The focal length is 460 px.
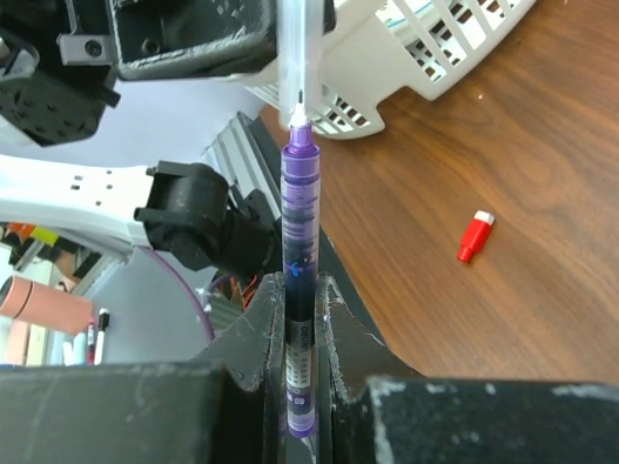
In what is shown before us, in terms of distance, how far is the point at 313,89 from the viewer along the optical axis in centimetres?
11.5

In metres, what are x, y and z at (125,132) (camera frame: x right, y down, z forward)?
(-0.273, -0.148, 0.678)

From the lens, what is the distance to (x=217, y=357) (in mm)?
83

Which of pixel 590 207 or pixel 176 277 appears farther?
pixel 176 277

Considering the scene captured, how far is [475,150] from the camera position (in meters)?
0.391

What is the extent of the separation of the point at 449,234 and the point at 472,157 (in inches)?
2.78

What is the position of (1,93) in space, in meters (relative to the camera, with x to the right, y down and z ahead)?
(-0.185, -0.083, 0.272)

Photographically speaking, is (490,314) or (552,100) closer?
(490,314)

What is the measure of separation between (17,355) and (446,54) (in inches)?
95.85

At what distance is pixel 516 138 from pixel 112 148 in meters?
0.563

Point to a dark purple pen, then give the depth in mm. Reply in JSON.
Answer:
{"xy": [300, 223], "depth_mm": 118}

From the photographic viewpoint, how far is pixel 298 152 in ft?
0.356

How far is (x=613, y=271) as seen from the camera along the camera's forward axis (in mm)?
283

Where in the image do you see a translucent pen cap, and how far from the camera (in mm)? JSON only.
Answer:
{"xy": [296, 25], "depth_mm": 107}

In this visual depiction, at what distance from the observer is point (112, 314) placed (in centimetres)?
73.0

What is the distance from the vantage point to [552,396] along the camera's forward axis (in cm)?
3.3

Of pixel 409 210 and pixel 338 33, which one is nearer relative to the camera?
pixel 338 33

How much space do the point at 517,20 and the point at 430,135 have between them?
121 millimetres

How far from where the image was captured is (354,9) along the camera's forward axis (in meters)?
0.336
